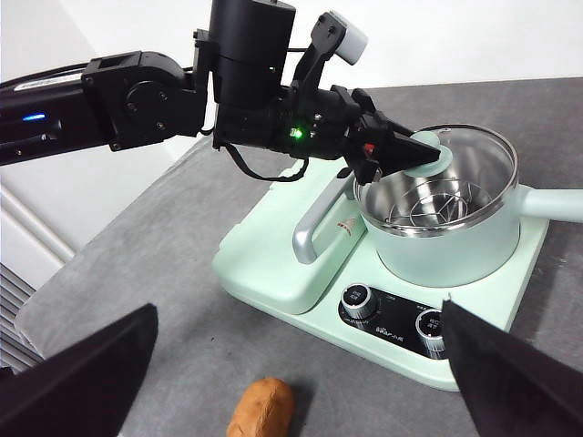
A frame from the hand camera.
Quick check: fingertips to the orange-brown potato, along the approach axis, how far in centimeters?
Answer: ~20.5 cm
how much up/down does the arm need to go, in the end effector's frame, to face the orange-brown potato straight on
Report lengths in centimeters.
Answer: down: 25.2 cm
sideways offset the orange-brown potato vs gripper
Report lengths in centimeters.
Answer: left: 3.4 cm
